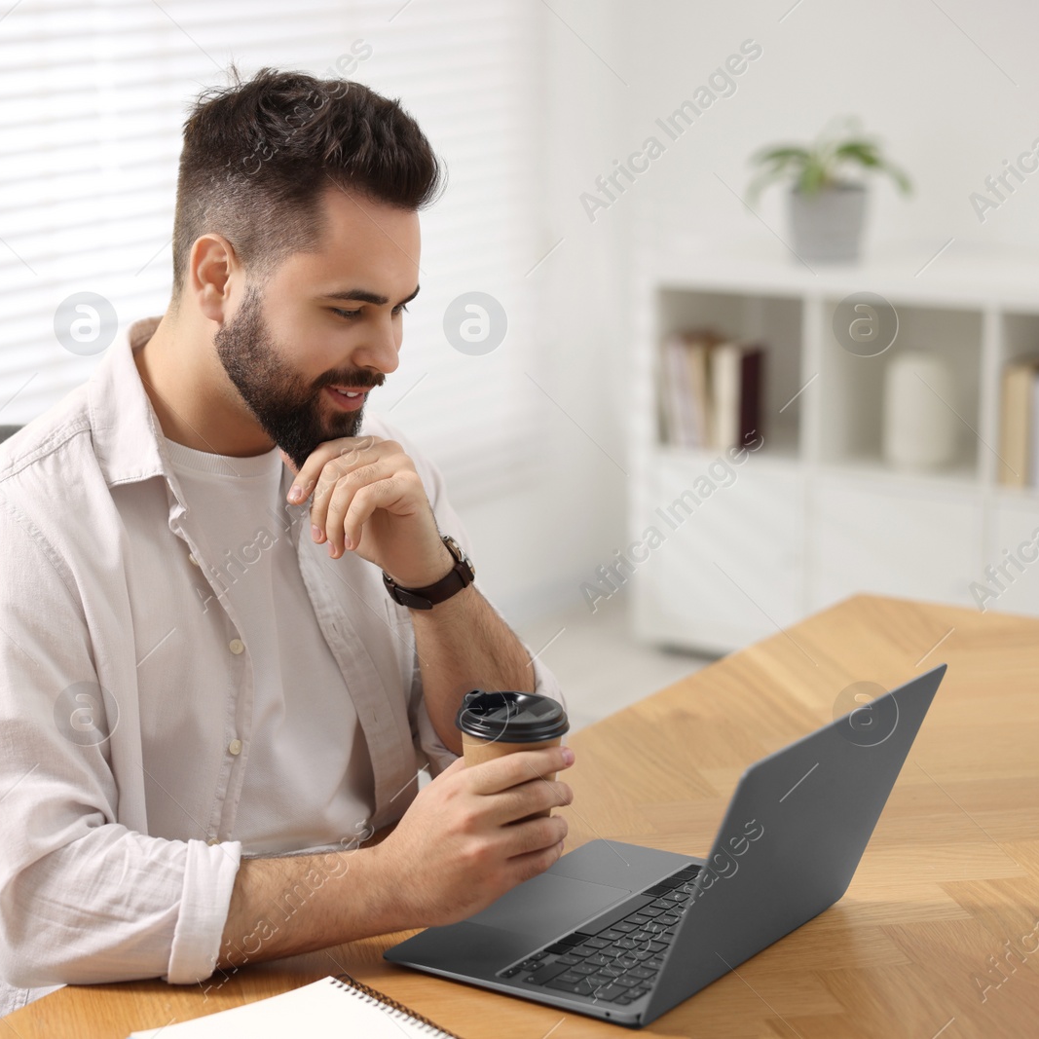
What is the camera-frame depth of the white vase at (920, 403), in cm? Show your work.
Edge pixels: (921, 352), (921, 470)
Actual size across the line of sight ≈ 28.4 cm
Apparent size = 470 - 352 = 118 px
Focal length ≈ 1610 px
Distance = focal length × actual size / apparent size = 1610 × 28.4 / 118 = 387.5 cm
